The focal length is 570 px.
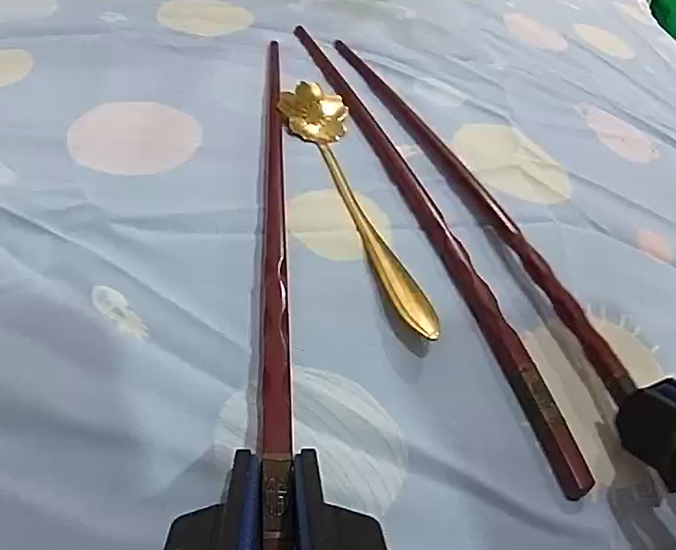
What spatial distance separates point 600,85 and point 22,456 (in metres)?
0.350

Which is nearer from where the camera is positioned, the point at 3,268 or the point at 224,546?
the point at 224,546

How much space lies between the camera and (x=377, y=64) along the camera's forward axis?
0.261m

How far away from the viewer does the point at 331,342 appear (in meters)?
0.155

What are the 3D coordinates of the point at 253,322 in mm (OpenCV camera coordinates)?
(-23, 13, 153)

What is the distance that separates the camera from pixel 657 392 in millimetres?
139

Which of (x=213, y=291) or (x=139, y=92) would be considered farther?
(x=139, y=92)

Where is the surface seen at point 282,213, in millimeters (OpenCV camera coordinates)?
(-17, -19, 179)

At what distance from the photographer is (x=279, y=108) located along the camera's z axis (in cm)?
21.4

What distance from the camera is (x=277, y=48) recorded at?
25.2cm

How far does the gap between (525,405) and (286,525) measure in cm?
7.8

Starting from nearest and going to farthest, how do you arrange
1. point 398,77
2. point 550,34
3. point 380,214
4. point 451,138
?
1. point 380,214
2. point 451,138
3. point 398,77
4. point 550,34

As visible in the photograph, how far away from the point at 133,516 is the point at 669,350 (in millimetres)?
184

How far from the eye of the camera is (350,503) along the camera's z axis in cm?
12.6

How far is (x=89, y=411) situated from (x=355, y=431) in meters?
0.066

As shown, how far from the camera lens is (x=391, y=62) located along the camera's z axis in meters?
0.265

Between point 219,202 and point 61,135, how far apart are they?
0.068m

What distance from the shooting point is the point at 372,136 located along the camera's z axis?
0.219 m

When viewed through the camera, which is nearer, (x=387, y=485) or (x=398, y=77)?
(x=387, y=485)

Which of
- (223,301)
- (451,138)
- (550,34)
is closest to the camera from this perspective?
(223,301)

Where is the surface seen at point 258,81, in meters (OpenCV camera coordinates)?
(-0.032, -0.082, 0.232)

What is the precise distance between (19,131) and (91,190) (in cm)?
4.7

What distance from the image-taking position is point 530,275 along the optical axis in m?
0.189
